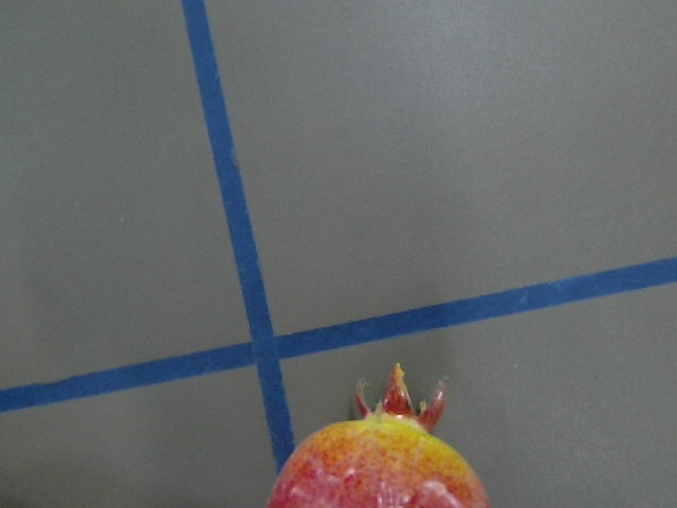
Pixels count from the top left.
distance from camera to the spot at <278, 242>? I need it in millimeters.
209
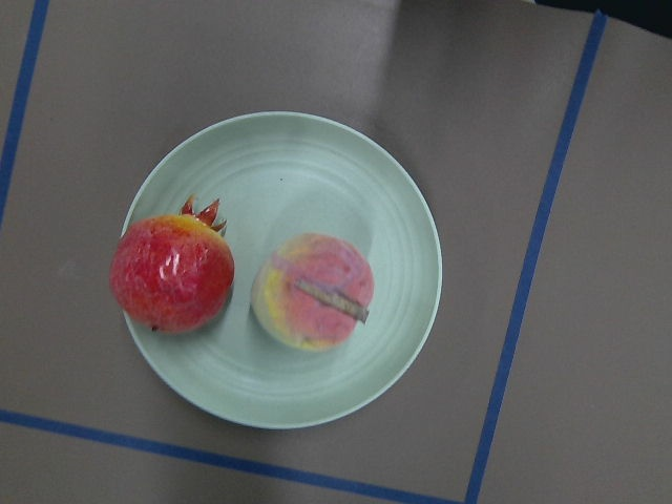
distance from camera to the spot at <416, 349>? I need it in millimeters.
348
